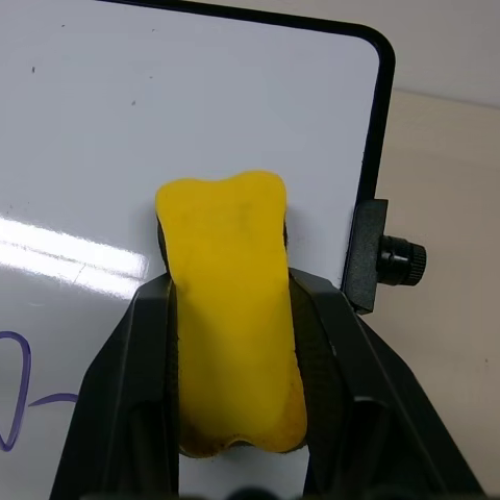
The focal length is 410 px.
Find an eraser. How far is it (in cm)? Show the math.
Position in the image: (230, 324)
Opposite edges: (219, 180), (243, 442)
Size in the image = √((243 − 219)² + (442 − 180)²) = 263 px
Real size ≈ 6.3 cm
Distance from the camera = focal length × real size / size in the image = 410 × 6.3 / 263 = 9.8 cm
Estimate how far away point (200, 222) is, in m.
0.104
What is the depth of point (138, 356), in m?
0.068
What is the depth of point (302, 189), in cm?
12.3
